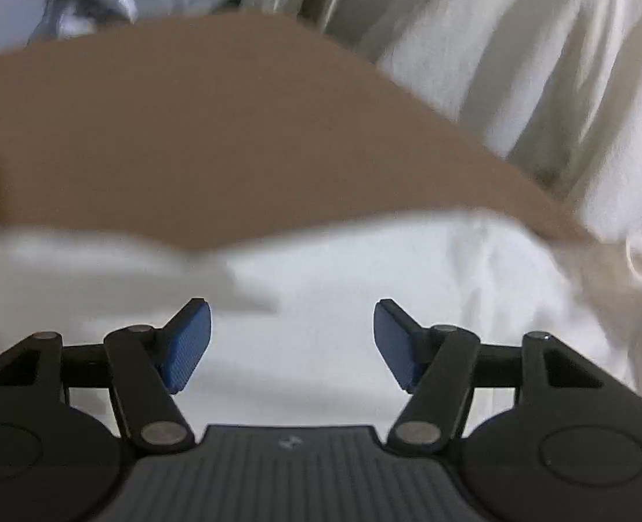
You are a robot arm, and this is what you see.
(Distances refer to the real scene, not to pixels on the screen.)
Kindly provide the distance between point 39,452 and point 554,18.
Answer: Taking depth into account, point 39,452 and point 554,18 are 0.712 m apart.
distance from camera to point 554,18?
Answer: The distance from the camera to point 554,18 comes out to 0.503 m.
distance camera point 490,478
Answer: The depth of point 490,478 is 0.054 m.
What distance separates point 172,22 from point 459,111?
Answer: The actual distance between point 172,22 and point 459,111 is close to 0.482 m.
Looking at this photo, is point 172,22 farther from the camera than point 459,111?
Answer: nope
At what distance from the camera does point 58,454 appear?
Answer: The depth at point 58,454 is 0.052 m.
Checking: how far is point 39,452 from my camera right now?
Answer: Point 39,452 lies at roughly 0.052 m from the camera.
